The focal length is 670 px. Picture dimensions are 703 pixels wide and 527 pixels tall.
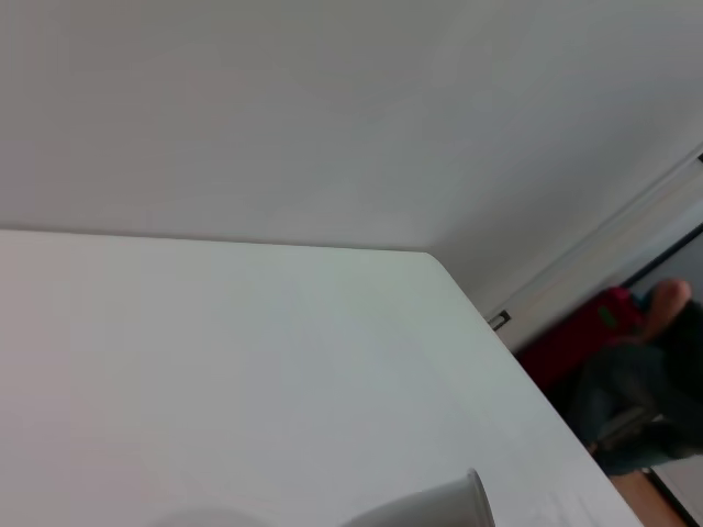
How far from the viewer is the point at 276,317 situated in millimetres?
571

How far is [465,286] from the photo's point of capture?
45.61 inches

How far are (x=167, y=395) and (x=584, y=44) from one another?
525 mm

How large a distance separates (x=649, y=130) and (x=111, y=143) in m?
0.835

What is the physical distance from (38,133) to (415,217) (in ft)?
1.607

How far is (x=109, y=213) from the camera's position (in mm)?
484

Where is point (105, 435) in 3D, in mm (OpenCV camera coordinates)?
(-133, 95, 378)

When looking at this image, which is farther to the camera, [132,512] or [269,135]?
[269,135]

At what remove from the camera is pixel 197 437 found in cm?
42.1

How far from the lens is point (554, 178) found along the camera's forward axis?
37.60 inches

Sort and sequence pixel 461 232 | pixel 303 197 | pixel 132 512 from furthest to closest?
pixel 461 232 > pixel 303 197 > pixel 132 512

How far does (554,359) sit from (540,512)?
51.51 inches

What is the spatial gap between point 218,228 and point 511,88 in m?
0.321

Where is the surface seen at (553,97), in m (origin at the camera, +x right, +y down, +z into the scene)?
(0.228, -0.185, 0.735)

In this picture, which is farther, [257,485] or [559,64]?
[559,64]

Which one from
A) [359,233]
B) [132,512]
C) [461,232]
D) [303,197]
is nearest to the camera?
[132,512]

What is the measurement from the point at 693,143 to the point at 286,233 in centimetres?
86.2

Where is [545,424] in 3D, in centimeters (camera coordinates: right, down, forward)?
(23.4, 18.4, 78.3)

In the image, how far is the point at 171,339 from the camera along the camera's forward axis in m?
0.467

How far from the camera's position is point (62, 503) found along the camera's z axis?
334 millimetres

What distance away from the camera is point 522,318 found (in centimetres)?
157.8

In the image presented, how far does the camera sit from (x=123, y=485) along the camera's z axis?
1.192 feet
